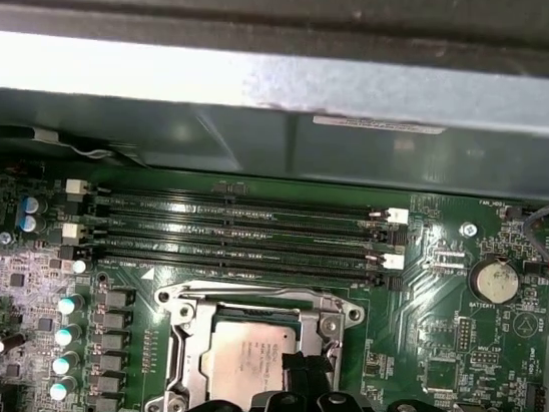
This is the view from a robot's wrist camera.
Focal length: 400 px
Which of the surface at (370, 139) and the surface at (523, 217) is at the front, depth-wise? the surface at (370, 139)
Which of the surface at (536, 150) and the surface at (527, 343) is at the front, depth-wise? the surface at (536, 150)
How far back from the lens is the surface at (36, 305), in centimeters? 19.7 cm
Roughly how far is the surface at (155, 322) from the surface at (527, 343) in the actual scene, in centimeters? 18.4 cm
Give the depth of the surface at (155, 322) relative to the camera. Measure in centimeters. 19.5 cm
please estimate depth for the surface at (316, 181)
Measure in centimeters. 19.1 cm
